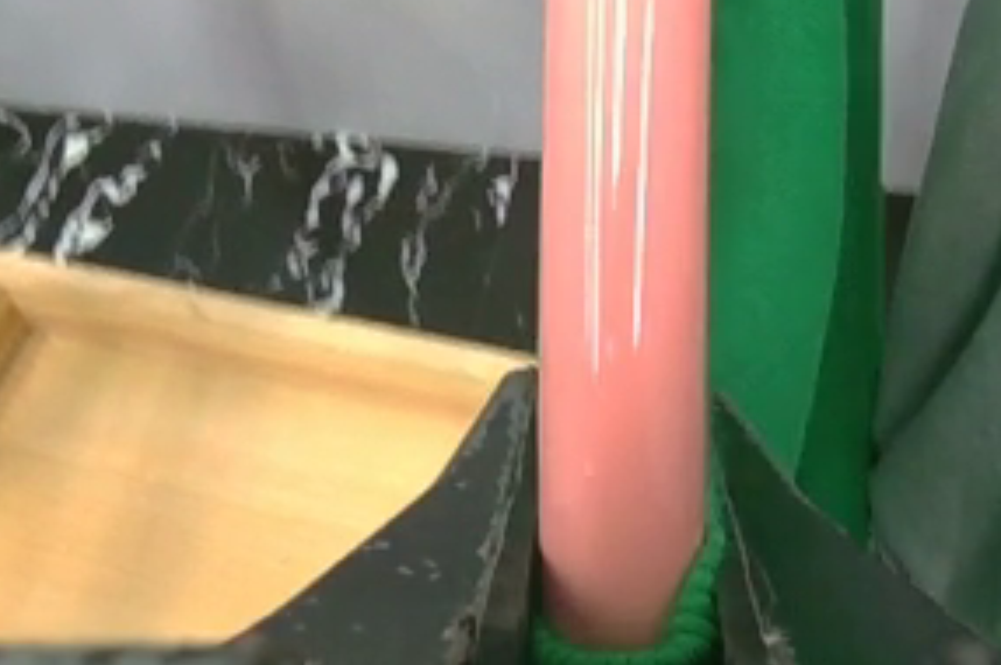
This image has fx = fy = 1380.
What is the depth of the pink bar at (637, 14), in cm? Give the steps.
True span ~ 1.1 cm
Edges: (548, 13), (709, 16)
Span in pixels = sqrt((709 - 548)**2 + (16 - 13)**2) = 161 px
Depth = focal length * true span / span in pixels = 1380 * 1.1 / 161 = 9.4 cm
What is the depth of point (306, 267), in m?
0.700
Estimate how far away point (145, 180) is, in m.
0.738
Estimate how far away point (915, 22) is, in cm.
61.5
